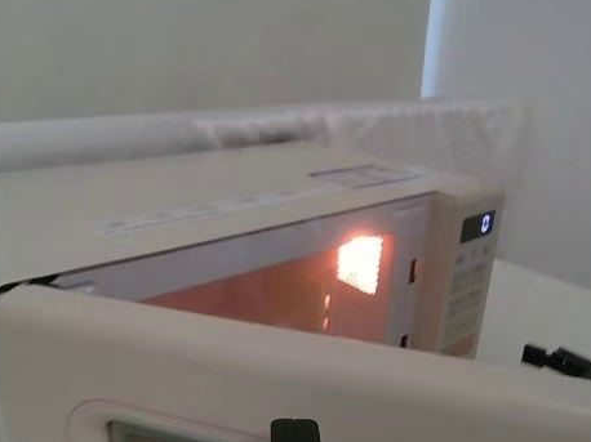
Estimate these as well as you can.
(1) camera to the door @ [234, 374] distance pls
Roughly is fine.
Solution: 186 mm.
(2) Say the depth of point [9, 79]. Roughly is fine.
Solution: 557 mm.
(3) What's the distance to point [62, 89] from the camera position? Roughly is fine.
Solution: 598 mm.
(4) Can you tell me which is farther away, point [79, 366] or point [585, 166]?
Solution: Point [585, 166].
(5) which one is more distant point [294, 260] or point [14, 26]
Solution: Point [14, 26].
